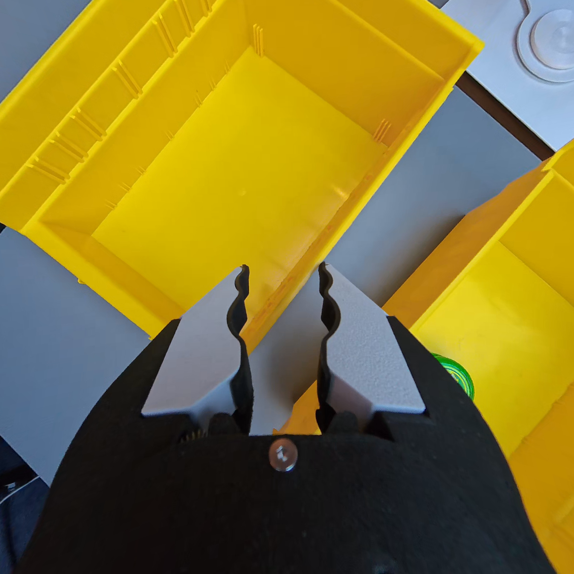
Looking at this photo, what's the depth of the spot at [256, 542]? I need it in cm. 3.9 cm
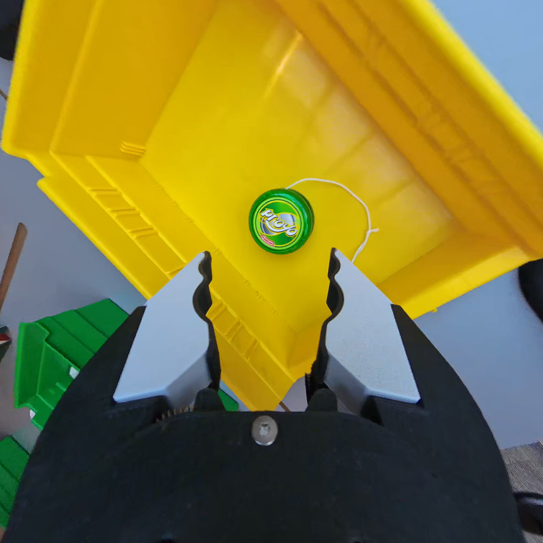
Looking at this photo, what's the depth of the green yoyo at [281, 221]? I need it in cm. 19.2 cm
